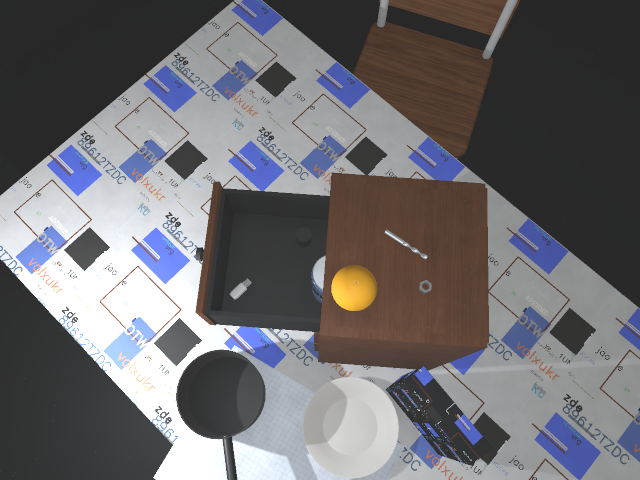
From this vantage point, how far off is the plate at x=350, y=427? 1.40 m
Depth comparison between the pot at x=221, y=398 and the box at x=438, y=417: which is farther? the pot
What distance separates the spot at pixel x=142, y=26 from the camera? 2.52 m
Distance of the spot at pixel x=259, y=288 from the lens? 1.15 m
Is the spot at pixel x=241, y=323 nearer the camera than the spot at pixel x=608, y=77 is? yes
